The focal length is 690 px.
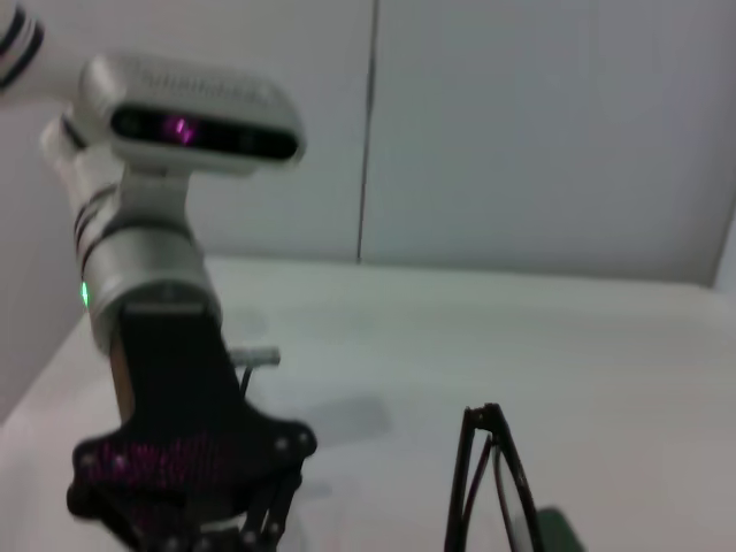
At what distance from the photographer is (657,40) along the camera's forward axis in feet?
2.237

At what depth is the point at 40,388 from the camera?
0.496 metres

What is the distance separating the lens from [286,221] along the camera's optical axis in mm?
727

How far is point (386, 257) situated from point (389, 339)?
16.6cm

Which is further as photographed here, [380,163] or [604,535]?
[380,163]

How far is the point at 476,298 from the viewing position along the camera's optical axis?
716 millimetres

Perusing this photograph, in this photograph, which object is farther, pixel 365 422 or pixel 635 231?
pixel 635 231

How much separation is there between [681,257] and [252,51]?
51.9cm

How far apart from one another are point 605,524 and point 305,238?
0.428m

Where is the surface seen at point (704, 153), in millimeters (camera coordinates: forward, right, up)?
(743, 347, 131)

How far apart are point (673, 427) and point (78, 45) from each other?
590 mm

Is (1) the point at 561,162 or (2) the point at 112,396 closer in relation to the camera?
(2) the point at 112,396

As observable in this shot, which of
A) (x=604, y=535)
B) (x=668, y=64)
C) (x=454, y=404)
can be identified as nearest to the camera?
(x=604, y=535)

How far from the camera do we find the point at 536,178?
0.735m

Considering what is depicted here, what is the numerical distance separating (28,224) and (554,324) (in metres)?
0.525

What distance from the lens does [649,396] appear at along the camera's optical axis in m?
0.562

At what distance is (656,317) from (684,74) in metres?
0.245

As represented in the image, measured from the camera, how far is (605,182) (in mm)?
746

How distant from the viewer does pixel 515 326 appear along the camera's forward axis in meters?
0.664

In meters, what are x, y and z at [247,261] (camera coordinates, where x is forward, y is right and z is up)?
(0.743, -0.136, 0.017)

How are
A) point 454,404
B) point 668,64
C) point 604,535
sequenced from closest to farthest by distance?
point 604,535, point 454,404, point 668,64

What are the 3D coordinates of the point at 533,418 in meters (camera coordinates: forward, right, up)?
(0.521, 0.117, -0.104)

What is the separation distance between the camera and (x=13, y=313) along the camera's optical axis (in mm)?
733
